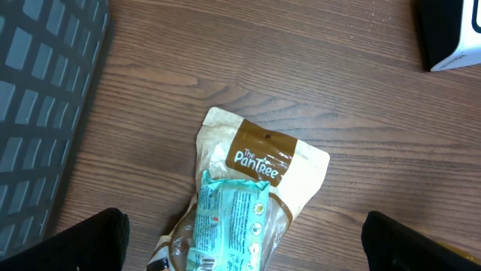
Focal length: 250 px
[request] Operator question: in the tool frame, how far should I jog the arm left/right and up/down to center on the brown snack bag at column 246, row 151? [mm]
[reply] right: 5 millimeters, down: 63 millimeters
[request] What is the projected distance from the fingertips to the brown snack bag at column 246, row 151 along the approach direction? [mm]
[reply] about 166 millimeters
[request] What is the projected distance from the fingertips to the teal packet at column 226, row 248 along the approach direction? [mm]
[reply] about 100 millimeters
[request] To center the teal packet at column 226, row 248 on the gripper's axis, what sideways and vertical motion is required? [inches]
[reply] left: 0.6 inches, down: 5.4 inches
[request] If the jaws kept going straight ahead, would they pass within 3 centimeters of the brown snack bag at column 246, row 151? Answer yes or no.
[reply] no
